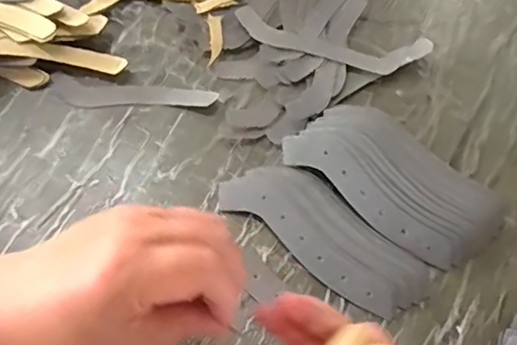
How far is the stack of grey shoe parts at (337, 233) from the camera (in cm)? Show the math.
Edges: (242, 176), (418, 302)
Real size ≈ 17.7 cm
Apparent size = sqrt((418 - 242)^2 + (302 - 176)^2) = 216 px
Focal length ≈ 550 px
Distance = focal length * real size / apparent size = 550 * 17.7 / 216 = 45.1 cm
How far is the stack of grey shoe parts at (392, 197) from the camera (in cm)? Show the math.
Edges: (313, 122), (482, 247)
Real size ≈ 17.7 cm
Apparent size = sqrt((482 - 313)^2 + (247 - 122)^2) = 210 px
Distance = focal length * real size / apparent size = 550 * 17.7 / 210 = 46.4 cm
